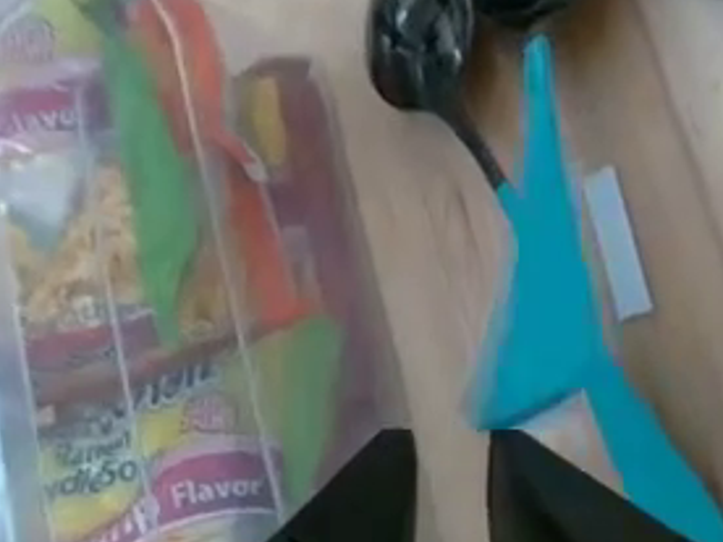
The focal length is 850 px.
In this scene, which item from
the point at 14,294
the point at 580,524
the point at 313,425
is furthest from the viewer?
the point at 313,425

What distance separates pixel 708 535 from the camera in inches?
8.12

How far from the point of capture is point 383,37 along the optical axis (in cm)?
26.7

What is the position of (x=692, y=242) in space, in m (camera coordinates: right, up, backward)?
(0.086, 0.007, -0.219)

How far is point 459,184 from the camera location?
26.5 centimetres

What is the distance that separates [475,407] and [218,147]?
0.11 metres

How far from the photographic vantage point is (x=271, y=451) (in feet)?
0.75

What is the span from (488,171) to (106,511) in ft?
0.48

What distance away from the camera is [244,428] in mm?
228

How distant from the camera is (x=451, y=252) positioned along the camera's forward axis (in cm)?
26.5

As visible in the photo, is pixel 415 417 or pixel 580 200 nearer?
pixel 580 200

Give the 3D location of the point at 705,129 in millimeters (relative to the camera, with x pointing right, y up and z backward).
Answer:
(89, 36, -219)

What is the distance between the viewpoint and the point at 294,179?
272 millimetres

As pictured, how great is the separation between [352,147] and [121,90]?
86 mm

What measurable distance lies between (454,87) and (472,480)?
0.12 metres

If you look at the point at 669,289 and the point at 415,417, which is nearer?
the point at 669,289

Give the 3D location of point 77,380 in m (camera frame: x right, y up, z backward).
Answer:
(-0.075, -0.029, -0.225)

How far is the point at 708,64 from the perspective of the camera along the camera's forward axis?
0.721 ft

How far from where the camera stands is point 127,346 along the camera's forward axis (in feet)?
0.72

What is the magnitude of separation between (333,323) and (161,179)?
0.230ft

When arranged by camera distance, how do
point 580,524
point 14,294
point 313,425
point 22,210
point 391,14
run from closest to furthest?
point 580,524 → point 14,294 → point 22,210 → point 313,425 → point 391,14

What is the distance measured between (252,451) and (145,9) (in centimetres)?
12.8
